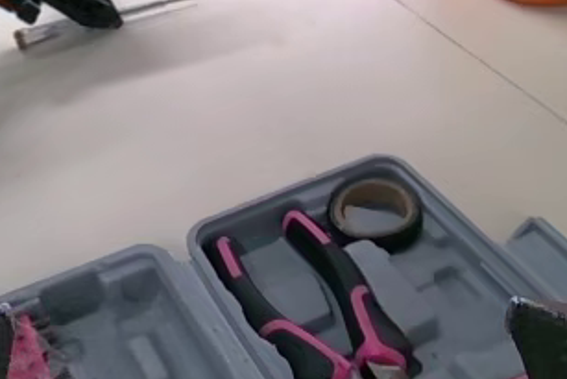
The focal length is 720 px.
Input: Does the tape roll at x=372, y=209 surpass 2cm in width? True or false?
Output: true
